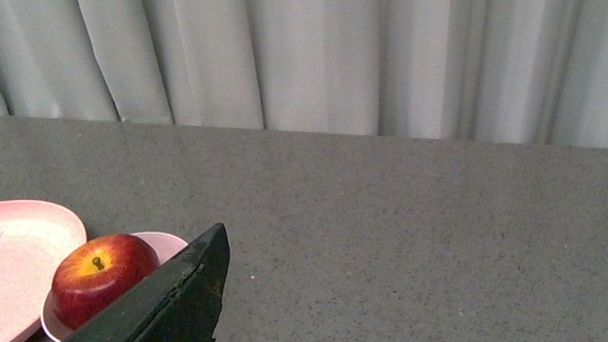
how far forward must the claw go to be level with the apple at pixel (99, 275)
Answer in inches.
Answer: 6.8 in.
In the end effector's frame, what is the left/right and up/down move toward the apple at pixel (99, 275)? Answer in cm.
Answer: 21.8 cm left, then 20.2 cm down.
